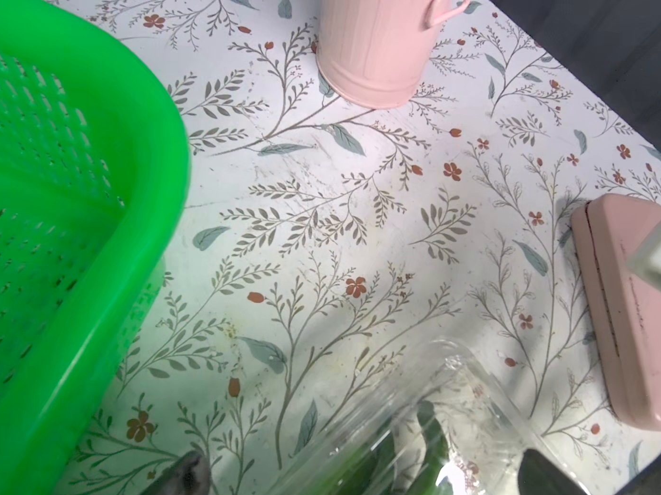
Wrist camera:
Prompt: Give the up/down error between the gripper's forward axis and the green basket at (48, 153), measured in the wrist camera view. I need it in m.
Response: up 0.071

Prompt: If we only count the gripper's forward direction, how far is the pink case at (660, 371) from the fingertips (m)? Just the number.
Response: 0.099

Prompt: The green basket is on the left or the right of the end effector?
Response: left

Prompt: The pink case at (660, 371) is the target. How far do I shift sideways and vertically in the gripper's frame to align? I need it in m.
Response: right 0.196 / down 0.053

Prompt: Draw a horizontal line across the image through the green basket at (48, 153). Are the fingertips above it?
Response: no

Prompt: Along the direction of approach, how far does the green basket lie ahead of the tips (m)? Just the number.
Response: 0.110

